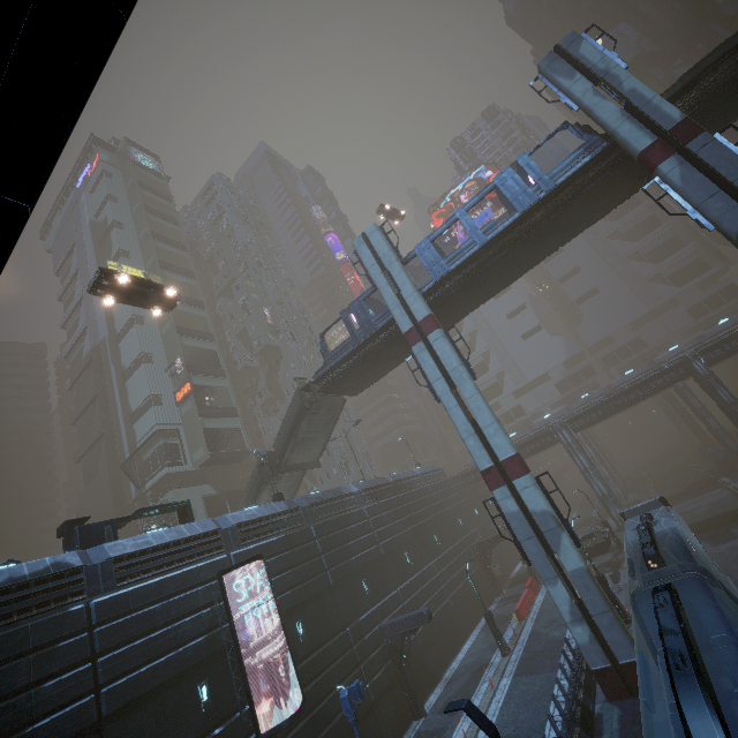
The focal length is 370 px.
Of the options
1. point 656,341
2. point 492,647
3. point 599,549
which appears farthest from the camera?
point 656,341

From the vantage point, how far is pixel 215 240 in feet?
239

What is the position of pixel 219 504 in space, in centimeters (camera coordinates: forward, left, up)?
(4147, 1678, -1523)

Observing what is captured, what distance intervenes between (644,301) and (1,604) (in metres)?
90.2

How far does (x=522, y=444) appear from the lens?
42625 mm

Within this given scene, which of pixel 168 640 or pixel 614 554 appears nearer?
pixel 168 640

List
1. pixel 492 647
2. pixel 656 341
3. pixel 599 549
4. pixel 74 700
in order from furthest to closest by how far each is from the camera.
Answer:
pixel 656 341
pixel 599 549
pixel 492 647
pixel 74 700

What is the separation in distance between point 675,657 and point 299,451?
2597 centimetres

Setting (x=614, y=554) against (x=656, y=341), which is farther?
(x=656, y=341)

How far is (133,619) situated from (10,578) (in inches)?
172

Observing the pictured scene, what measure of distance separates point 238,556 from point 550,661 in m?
18.0

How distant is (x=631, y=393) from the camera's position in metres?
37.8

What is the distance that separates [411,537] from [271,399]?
38265 mm

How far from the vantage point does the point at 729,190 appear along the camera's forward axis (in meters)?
15.0

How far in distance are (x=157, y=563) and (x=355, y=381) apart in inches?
652

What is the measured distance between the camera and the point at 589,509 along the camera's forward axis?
5572 cm

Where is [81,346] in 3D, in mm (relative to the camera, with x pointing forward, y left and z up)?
(56656, 44174, 3452)

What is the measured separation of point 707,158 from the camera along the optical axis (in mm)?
15516

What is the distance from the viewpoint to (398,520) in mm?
30969

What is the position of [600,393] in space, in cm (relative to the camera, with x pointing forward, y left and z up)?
(5162, -3235, -347)

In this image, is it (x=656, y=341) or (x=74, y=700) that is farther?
(x=656, y=341)

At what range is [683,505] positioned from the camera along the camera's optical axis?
39875 mm

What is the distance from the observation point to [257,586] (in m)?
18.7
